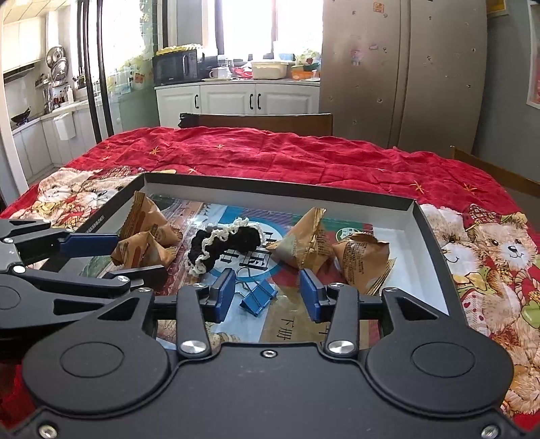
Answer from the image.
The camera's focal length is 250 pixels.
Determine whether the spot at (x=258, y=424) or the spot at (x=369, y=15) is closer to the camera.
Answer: the spot at (x=258, y=424)
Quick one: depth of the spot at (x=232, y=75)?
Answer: 1707 millimeters
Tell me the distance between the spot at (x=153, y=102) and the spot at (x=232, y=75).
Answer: 808 millimeters
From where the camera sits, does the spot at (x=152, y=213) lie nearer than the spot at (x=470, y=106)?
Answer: yes
